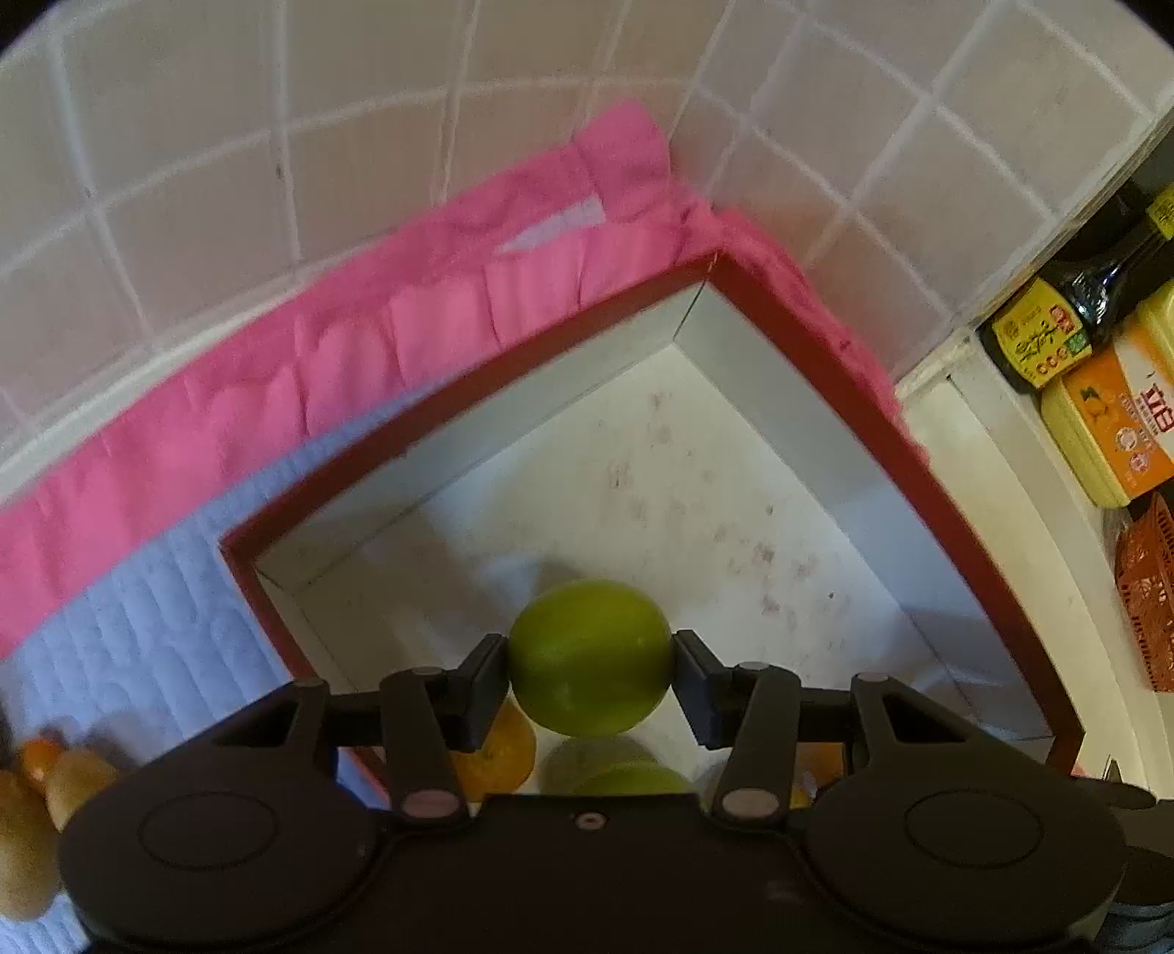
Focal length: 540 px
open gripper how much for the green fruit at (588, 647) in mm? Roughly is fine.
41
